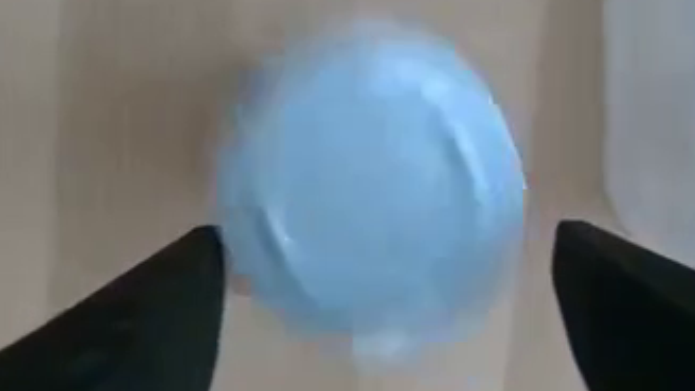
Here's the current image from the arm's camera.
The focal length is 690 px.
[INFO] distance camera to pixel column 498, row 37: 20 cm
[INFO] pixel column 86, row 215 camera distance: 20 cm
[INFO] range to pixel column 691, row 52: 21 cm
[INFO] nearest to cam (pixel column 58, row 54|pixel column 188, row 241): pixel column 188, row 241
